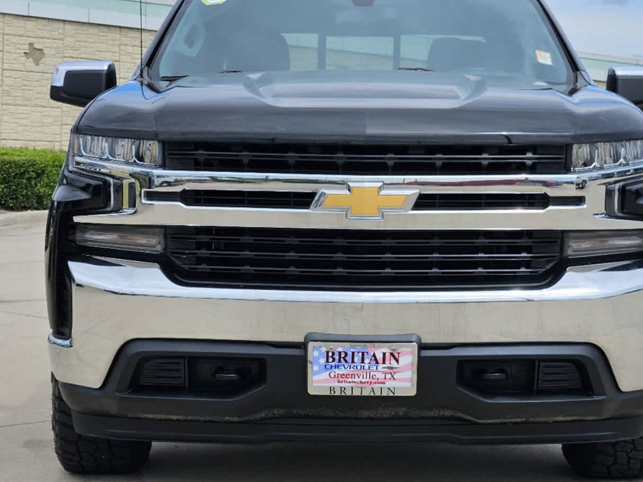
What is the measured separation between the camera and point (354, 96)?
403 centimetres

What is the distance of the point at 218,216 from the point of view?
384 cm

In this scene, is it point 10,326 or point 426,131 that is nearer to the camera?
point 426,131

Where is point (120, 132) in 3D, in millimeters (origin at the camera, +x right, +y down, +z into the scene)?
(-628, -339, 3973)

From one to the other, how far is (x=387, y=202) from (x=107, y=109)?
99 centimetres

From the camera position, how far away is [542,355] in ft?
12.5

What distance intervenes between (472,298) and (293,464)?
128 centimetres

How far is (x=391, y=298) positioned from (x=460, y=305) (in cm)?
21

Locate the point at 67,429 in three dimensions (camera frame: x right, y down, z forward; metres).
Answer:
(-0.87, 0.64, 4.37)

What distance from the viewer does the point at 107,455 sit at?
4.45 meters

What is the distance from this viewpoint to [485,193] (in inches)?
151

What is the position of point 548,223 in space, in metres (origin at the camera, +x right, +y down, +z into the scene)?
(0.69, -0.05, 3.85)

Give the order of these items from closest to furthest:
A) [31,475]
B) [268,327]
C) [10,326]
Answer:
1. [268,327]
2. [31,475]
3. [10,326]

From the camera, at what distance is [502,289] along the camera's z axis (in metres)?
3.84

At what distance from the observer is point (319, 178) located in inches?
149

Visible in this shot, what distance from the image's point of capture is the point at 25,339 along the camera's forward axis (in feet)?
24.7

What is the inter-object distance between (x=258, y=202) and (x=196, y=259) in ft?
0.85

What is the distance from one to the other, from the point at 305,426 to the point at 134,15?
3208 centimetres

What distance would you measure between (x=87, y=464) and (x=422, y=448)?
4.38 feet

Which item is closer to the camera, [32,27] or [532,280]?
[532,280]

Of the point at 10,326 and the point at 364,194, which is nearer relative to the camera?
the point at 364,194

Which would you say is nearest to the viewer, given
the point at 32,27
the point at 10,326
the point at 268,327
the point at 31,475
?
the point at 268,327

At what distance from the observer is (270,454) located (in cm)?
489
